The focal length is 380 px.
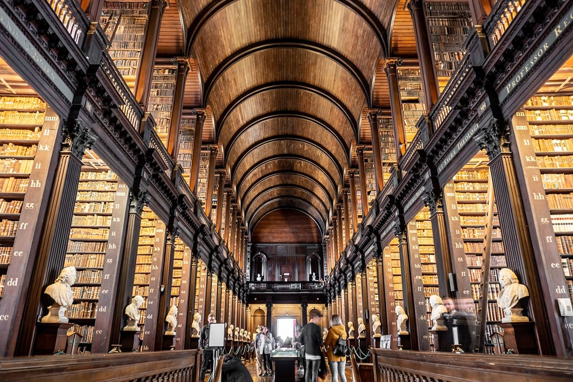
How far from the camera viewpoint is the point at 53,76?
4.66 meters

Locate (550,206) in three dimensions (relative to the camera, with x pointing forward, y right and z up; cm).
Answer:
(505, 356, -21)

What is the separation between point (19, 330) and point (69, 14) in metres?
3.88

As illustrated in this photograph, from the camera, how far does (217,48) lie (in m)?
12.9

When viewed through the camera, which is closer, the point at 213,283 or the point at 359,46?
the point at 359,46

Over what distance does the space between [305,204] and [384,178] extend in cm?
1639

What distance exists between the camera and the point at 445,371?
9.78 feet

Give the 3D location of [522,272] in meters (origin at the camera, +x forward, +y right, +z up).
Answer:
(4.37, 2.74, -0.94)

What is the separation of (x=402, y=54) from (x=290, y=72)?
19.3ft

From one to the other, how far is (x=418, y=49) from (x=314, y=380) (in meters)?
6.91

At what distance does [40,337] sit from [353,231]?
12.6 metres

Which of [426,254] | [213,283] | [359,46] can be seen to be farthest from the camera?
[213,283]

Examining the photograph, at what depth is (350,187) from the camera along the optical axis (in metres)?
16.6

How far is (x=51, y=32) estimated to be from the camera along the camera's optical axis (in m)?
4.40

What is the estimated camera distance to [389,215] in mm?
10227

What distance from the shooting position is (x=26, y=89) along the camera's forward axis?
5.35 m

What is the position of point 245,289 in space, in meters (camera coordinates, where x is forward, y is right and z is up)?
(24.17, -2.66, -6.30)

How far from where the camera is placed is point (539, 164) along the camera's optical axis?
5215 mm

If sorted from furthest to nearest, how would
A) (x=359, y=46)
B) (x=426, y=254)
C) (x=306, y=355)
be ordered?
(x=359, y=46) → (x=426, y=254) → (x=306, y=355)

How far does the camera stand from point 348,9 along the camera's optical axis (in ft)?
38.4

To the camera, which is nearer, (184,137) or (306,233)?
(184,137)

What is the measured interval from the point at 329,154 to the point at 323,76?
547 centimetres

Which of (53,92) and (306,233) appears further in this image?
(306,233)
